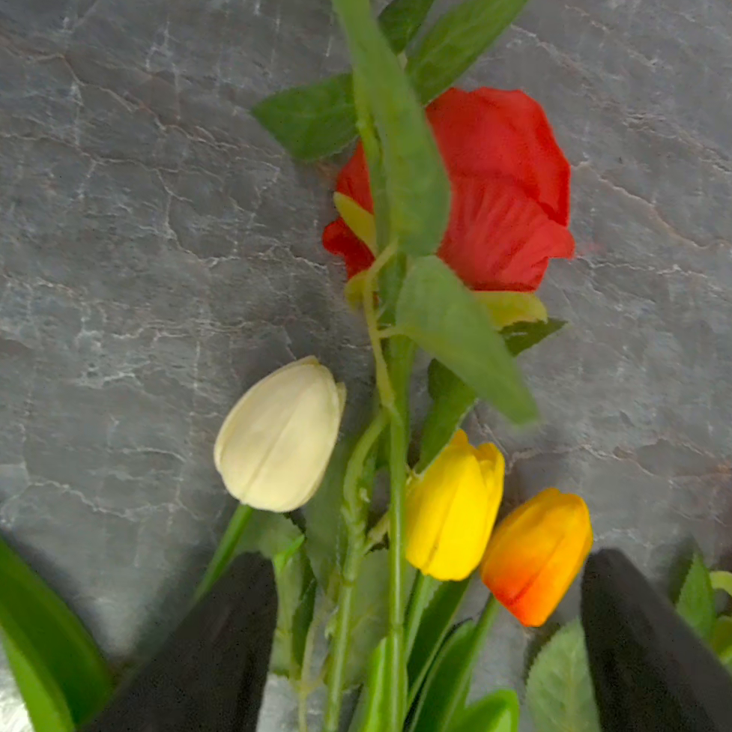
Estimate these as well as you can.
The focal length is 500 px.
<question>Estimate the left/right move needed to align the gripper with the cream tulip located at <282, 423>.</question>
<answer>40 mm to the left</answer>
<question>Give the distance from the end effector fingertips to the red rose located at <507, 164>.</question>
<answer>106 mm</answer>
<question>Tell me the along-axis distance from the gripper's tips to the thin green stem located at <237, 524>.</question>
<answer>48 mm</answer>
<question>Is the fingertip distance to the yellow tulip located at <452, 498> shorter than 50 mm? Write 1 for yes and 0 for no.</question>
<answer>0</answer>
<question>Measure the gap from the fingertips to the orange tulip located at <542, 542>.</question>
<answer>102 mm</answer>
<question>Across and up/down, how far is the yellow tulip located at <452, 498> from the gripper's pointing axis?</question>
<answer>10 mm to the right, 42 mm down</answer>
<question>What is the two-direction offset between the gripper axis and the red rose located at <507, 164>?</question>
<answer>26 mm to the right, 51 mm up</answer>
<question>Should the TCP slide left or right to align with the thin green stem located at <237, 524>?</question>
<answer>left</answer>
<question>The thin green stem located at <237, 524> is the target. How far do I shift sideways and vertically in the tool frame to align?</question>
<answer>57 mm to the left, 44 mm down</answer>
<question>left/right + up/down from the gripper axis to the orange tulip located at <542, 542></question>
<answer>44 mm to the right, 69 mm down</answer>
